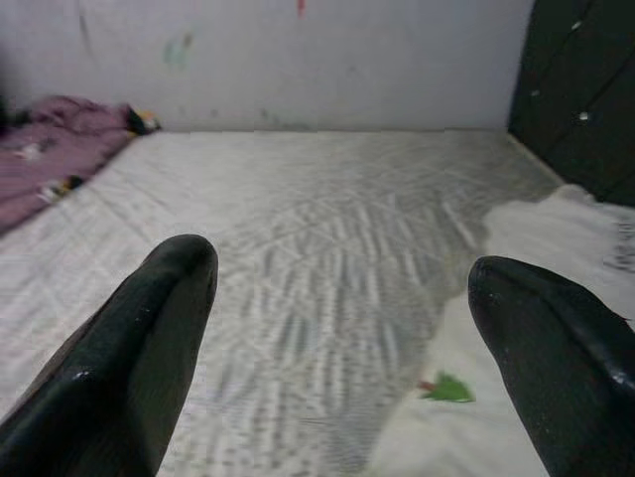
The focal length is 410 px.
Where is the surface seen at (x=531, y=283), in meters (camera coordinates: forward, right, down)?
(0.078, 0.041, 0.009)

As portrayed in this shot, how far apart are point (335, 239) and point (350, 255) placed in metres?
0.063

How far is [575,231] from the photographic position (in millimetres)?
523

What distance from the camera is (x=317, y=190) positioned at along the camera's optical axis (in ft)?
3.298

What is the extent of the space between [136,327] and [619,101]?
1015 millimetres

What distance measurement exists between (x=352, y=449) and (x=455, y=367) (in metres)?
0.153

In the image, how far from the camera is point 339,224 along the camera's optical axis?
861 millimetres

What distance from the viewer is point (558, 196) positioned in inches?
24.62

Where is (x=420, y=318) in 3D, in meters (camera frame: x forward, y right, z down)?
(0.614, 0.151, 0.123)

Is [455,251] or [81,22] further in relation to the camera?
[81,22]

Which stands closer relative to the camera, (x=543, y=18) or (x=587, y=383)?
(x=587, y=383)

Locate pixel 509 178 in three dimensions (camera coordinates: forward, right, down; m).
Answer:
(1.027, 0.481, -0.151)

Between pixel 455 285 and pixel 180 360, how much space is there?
654mm

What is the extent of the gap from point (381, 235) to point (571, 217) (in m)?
0.347

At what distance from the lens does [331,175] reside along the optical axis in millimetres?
1081

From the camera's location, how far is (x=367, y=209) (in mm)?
913

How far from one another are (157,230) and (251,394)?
0.488m

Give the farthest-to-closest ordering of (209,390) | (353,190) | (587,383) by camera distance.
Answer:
(353,190)
(209,390)
(587,383)

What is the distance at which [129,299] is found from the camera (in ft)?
0.225

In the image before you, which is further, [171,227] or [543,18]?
[543,18]

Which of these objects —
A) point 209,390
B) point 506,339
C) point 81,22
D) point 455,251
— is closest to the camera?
point 506,339

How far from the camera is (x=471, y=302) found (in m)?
0.104

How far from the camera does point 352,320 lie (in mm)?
616
